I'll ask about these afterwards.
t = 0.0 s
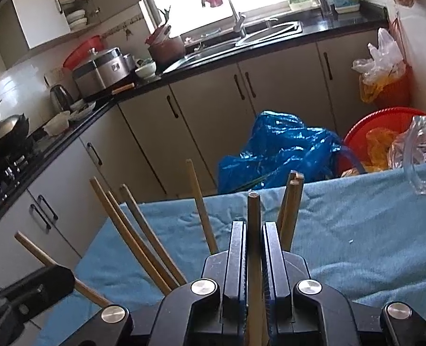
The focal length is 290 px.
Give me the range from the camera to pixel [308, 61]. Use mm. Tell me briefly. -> Close to 1166 mm.
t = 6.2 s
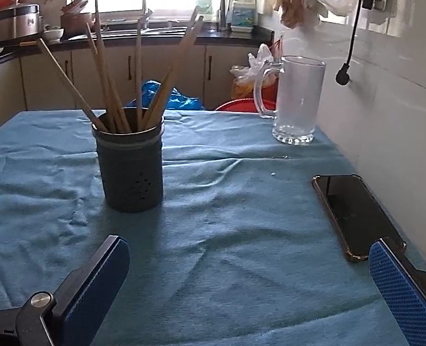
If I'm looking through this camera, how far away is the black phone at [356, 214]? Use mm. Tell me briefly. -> Roughly 333 mm.
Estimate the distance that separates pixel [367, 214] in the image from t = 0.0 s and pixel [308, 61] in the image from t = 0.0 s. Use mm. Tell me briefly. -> ~1001 mm
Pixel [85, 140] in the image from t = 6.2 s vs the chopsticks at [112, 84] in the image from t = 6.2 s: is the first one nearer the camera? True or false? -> False.
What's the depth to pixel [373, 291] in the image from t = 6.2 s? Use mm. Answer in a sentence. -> Its depth is about 240 mm.
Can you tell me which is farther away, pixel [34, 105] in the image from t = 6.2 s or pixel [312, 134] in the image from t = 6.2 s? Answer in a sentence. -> Pixel [34, 105] in the image from t = 6.2 s is the farther one.
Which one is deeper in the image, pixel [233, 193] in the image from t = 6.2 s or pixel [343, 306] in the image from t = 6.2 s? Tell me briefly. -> Farther: pixel [233, 193] in the image from t = 6.2 s
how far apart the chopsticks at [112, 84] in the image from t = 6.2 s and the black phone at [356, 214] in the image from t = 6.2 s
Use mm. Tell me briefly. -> About 341 mm apart.
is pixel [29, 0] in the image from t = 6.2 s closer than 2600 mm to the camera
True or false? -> True.
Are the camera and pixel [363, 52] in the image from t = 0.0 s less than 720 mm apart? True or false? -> False.
